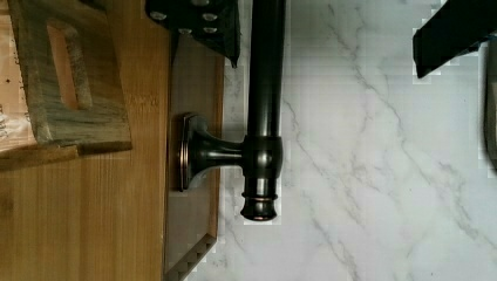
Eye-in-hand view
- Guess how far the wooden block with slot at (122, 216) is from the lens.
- ~20.5 cm.
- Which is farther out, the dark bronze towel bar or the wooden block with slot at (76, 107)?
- The dark bronze towel bar.
